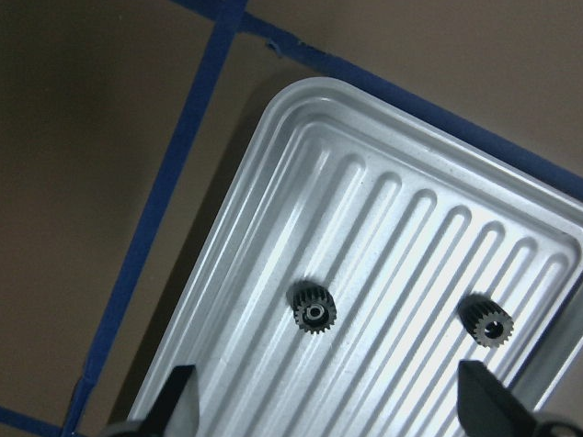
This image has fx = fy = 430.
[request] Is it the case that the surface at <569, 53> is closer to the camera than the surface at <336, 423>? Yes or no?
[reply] yes
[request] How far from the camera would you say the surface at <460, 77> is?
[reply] 20.3 centimetres
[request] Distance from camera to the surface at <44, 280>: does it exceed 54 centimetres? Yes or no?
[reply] no
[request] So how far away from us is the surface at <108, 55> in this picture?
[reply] 19.4 centimetres
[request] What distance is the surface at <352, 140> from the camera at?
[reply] 20.5 centimetres
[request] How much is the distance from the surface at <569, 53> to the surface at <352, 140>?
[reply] 11.1 centimetres
